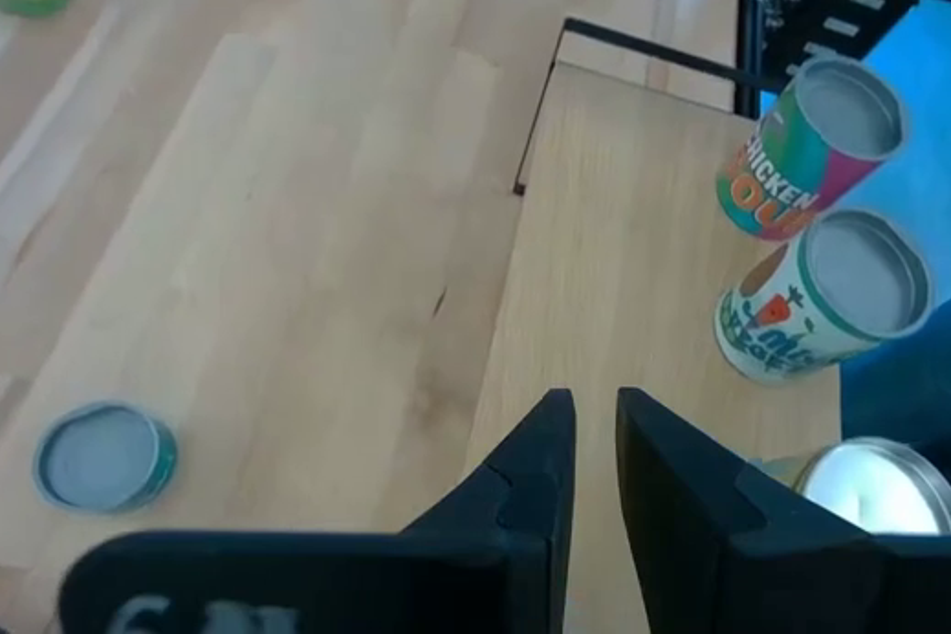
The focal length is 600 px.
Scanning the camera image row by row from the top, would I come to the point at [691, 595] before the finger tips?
no
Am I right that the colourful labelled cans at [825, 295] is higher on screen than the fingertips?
yes
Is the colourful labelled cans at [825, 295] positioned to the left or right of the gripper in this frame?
right
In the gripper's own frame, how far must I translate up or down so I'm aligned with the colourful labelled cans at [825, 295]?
down: 24 mm
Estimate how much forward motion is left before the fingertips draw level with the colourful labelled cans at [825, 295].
142 mm
